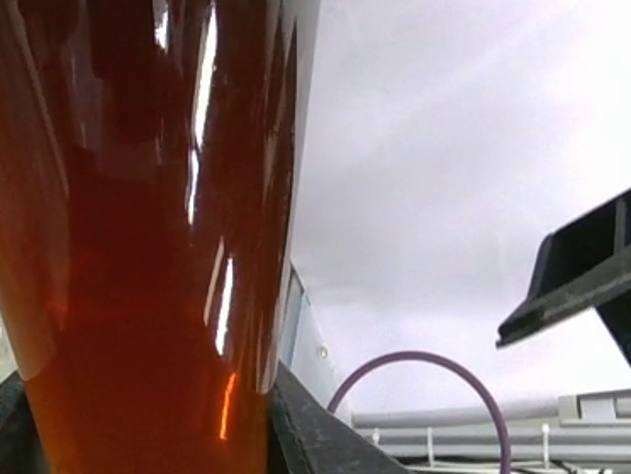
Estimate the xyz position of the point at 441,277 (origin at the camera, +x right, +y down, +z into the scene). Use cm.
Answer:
(10.3, 3.5, 63.7)

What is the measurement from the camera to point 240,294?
0.300ft

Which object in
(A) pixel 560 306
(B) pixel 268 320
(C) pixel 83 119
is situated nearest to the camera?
(C) pixel 83 119

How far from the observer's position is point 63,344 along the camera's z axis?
8.6 cm

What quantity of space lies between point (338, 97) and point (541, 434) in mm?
417

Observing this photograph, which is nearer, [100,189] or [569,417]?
[100,189]

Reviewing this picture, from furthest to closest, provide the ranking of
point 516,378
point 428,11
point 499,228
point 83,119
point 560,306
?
point 516,378 > point 499,228 > point 428,11 > point 560,306 > point 83,119

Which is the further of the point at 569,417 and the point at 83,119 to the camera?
the point at 569,417

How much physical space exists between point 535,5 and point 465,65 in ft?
0.17

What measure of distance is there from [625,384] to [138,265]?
2.417 ft

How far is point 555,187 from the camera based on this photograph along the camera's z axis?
559mm

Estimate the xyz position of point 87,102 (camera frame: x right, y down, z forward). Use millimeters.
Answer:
(-25, -15, 78)

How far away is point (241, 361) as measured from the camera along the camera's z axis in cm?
9.4

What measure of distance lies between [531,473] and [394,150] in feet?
1.25

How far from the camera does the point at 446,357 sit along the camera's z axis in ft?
2.34

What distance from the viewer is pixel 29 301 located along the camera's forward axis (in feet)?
0.28

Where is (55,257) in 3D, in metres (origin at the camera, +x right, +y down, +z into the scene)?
(-0.030, 0.002, 0.082)

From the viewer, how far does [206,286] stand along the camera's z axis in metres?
0.09

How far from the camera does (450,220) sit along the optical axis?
58.7cm

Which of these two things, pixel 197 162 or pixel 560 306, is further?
pixel 560 306

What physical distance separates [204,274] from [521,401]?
72.8 cm

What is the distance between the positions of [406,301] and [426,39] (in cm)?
25.6

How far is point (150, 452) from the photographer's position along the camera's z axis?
9.2cm
